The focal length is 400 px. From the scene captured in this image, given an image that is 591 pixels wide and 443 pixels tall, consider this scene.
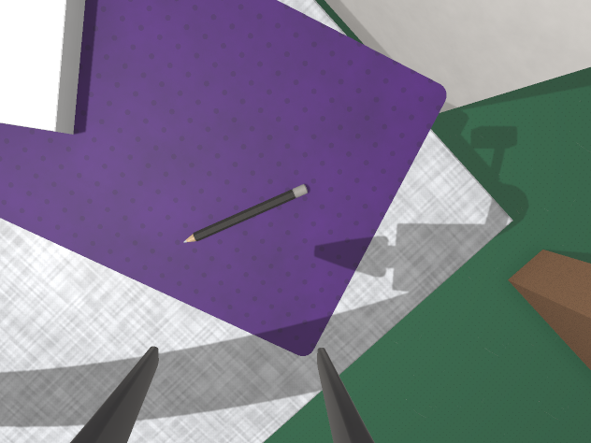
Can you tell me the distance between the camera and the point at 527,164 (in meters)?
1.155

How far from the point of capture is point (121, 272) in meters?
0.378

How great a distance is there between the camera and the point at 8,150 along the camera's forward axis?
0.354m

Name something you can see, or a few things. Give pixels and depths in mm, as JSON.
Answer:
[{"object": "pencil", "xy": [248, 213], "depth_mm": 372}]

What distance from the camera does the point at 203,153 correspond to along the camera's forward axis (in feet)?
1.211

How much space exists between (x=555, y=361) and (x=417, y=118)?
1.192 metres

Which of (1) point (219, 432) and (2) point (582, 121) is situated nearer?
(1) point (219, 432)

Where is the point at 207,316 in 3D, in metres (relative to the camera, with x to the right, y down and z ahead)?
(-0.089, 0.094, 0.391)

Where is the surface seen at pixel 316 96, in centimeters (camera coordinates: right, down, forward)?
(1.8, -11.5, 37.1)

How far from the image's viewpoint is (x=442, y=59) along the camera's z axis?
2.770 ft

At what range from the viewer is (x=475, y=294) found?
47.10 inches

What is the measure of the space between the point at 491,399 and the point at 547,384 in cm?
16.9

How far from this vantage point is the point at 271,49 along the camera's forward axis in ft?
1.187

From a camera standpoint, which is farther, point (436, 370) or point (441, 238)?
point (436, 370)

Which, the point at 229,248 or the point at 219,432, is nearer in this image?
the point at 229,248

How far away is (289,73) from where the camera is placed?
36.6cm

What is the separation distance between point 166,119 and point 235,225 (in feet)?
0.388

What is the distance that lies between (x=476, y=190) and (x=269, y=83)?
220 mm
